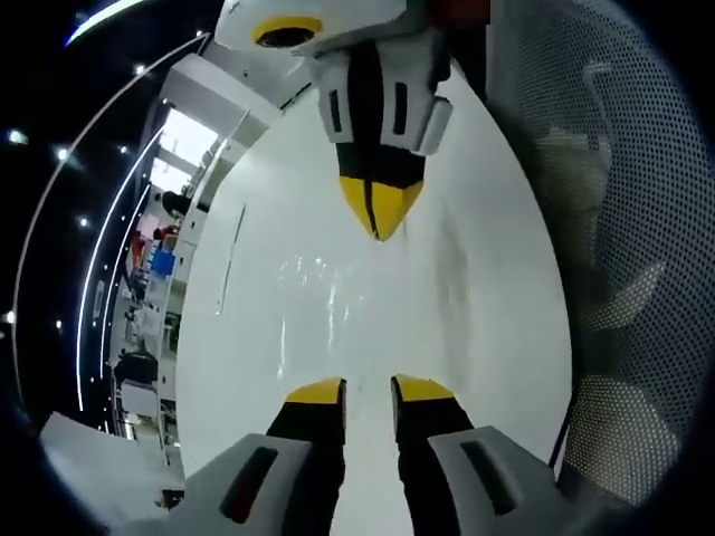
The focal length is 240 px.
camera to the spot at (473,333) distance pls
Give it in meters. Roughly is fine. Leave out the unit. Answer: 0.16
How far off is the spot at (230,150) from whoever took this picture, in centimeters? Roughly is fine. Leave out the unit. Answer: 235
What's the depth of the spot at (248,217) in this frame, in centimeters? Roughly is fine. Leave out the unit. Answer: 52
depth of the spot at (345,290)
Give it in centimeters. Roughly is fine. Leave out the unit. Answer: 25
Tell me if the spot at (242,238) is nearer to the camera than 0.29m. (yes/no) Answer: no
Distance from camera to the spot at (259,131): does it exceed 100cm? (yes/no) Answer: yes
